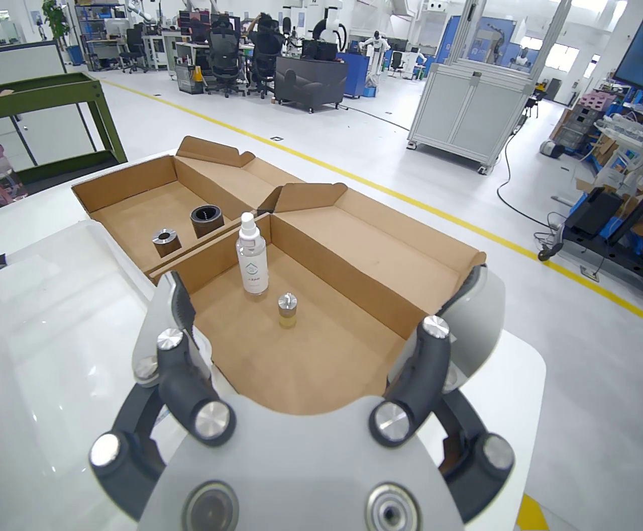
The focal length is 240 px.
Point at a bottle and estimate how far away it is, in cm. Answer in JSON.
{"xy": [253, 261], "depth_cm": 32.6}
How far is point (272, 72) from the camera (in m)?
3.600
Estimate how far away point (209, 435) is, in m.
0.053
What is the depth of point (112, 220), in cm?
47.5
